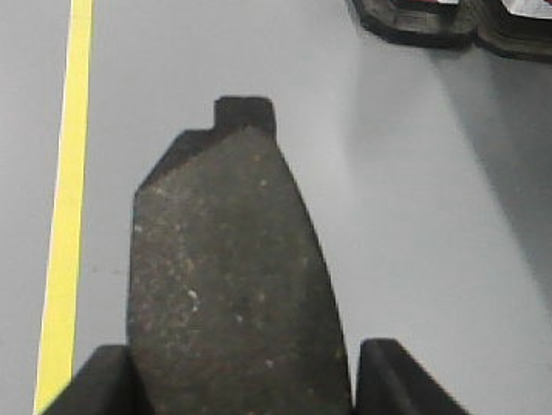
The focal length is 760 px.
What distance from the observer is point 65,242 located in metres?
1.443

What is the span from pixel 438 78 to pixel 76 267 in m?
1.226

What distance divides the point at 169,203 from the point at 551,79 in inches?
92.72

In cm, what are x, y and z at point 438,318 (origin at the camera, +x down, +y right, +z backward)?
(21.9, 32.2, -152.7)

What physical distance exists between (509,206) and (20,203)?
1.113 meters

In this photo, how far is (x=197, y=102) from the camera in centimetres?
184.3

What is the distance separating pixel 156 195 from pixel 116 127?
1613 millimetres

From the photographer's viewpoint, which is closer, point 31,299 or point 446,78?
point 31,299

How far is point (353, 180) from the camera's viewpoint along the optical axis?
5.805 ft

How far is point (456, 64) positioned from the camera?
88.69 inches

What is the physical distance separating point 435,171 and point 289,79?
0.451 metres

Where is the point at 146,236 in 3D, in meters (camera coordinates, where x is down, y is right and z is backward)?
(0.005, -0.024, -0.140)

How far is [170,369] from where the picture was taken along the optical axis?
0.124 m

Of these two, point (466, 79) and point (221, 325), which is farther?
point (466, 79)

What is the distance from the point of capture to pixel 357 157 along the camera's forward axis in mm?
1835

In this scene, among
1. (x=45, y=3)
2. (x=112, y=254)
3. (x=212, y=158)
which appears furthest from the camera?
(x=45, y=3)

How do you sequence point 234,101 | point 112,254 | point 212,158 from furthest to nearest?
point 112,254 → point 234,101 → point 212,158

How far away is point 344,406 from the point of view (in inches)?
4.92

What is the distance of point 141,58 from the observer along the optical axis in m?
1.927

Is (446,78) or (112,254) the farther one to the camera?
(446,78)

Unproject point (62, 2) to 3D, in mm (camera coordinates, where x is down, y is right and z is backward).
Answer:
(-550, -572, -2023)

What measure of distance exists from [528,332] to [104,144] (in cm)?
97.2

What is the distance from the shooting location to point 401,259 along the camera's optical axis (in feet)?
5.313
